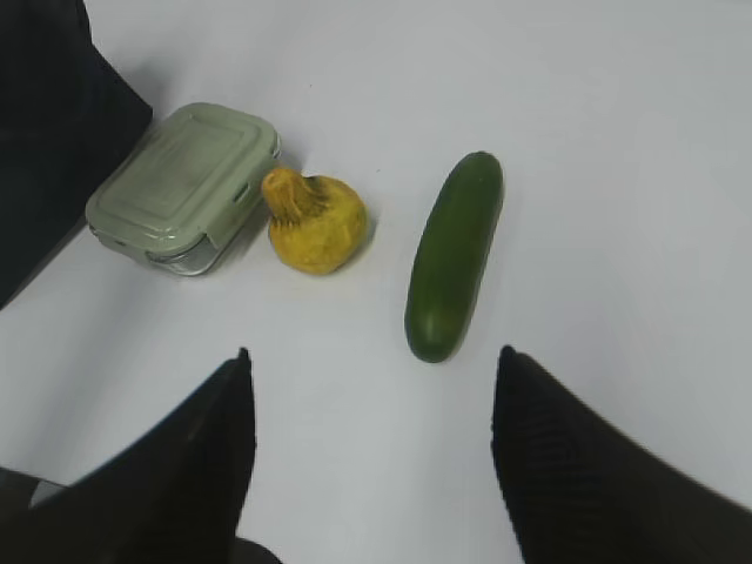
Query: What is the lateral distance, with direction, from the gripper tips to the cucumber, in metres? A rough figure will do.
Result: 0.06m right to line up with the cucumber.
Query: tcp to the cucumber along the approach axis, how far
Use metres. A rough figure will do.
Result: Approximately 0.26m.
